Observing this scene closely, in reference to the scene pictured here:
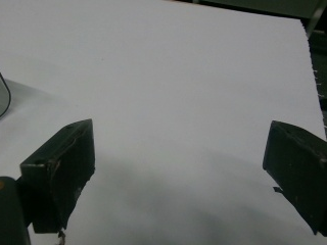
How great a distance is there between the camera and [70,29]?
27.7 cm

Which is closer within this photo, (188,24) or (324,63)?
(188,24)

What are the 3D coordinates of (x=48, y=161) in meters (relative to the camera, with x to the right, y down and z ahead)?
(-0.033, 0.011, 0.062)

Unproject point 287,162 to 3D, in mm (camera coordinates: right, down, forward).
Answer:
(45, 15, 82)

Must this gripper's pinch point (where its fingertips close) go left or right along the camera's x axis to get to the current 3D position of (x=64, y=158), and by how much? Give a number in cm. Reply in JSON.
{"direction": "left", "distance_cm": 3.7}

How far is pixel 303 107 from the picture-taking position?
0.19 metres

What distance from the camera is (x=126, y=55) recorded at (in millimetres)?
238

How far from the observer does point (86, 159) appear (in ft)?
0.28

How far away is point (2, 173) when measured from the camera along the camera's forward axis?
133mm

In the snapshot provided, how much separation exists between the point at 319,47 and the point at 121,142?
203.3 cm

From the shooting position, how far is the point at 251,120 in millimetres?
179

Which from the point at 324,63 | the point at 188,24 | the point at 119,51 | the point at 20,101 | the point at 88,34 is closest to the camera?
the point at 20,101

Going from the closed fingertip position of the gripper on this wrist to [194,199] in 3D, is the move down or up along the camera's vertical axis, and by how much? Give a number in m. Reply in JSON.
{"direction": "down", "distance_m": 0.039}

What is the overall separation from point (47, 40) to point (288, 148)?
0.890 ft

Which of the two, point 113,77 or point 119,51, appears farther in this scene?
point 119,51

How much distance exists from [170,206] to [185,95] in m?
0.10

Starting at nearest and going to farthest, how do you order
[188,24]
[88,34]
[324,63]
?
[88,34] < [188,24] < [324,63]

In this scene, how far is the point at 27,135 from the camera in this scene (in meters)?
0.15

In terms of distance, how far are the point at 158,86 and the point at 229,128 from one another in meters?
0.07

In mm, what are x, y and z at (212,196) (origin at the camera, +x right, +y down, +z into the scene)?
(29, 44, 133)

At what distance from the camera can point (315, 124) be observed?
0.589 ft

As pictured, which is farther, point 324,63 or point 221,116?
point 324,63

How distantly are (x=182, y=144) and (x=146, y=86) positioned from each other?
0.07 m

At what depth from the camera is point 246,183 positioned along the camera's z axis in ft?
0.46

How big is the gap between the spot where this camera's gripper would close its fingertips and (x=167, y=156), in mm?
41

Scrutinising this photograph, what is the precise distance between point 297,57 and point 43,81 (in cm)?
26.9

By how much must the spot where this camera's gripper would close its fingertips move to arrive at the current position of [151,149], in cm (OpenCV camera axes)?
(-1.4, 1.2, 4.1)
